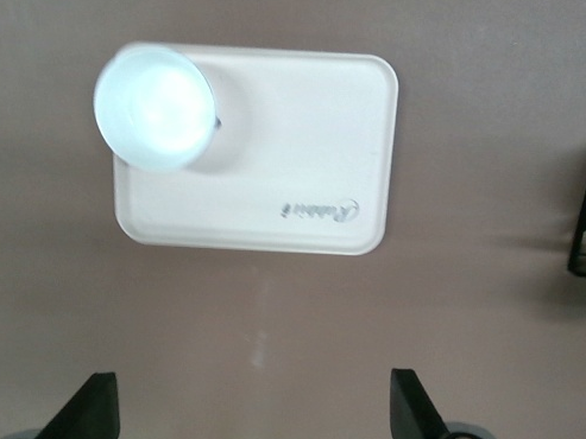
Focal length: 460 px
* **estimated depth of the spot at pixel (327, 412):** 0.60 meters
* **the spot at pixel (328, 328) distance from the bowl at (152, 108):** 0.33 meters
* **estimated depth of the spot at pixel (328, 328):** 0.57 meters
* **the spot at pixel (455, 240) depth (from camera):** 0.54 meters
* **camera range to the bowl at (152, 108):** 0.49 meters
